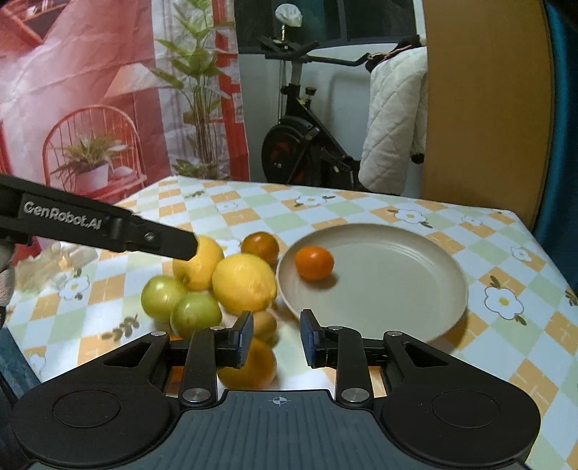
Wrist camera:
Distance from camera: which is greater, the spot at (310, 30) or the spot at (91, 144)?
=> The spot at (310, 30).
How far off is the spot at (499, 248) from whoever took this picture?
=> 30.4 cm.
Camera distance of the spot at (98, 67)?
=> 64.2 cm.
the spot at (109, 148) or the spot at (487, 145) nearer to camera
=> The spot at (487, 145).
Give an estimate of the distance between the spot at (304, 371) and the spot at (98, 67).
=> 112.0 cm.
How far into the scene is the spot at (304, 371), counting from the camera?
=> 19.6 cm.
